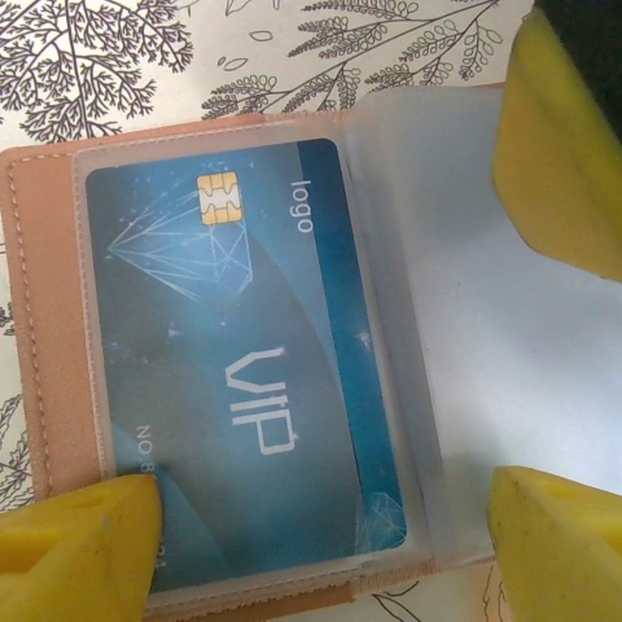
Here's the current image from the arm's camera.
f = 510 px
Input: need width of the credit card at (246, 395)
In inches, please. Roughly is fine. Reply in plain English.
Output: Best guess: 2 in.
Input: what is distance of the card holder at (487, 329) to the camera
In inches, please. Roughly is fine. Reply in plain English.
Output: Maybe 4 in.
Input: how long the credit card at (246, 395) is? In inches, please. Roughly is fine. Reply in plain English.
Output: Approximately 3 in.
Input: Find the depth of the credit card at (246, 395). In inches, please. Roughly is fine. Reply in plain English.
Output: I'd say 4 in.
Input: How much is the distance from the credit card at (246, 395) to the card holder at (487, 329)? In inches, please. Roughly is fine. Reply in plain English.
Output: My estimate is 2 in.
